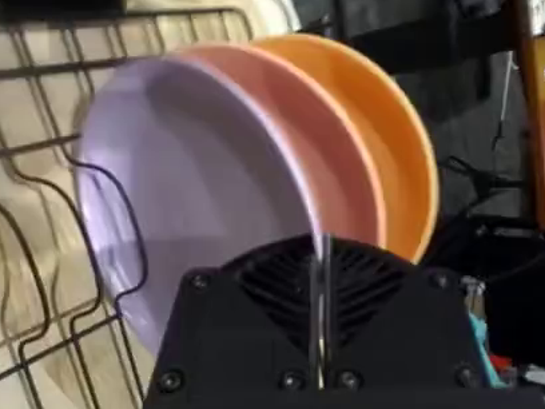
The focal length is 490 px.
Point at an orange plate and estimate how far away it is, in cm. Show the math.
Position in the image: (366, 91)
Opposite edges: (306, 35), (433, 227)
Span in the image = √((433 − 306)² + (227 − 35)²) = 230 px
Real span ≈ 12.8 cm
Distance from the camera = focal length × real span ÷ span in the image = 490 × 12.8 ÷ 230 = 27.3 cm
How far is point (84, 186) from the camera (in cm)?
26.8
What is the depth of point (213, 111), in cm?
21.5
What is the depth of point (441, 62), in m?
1.440
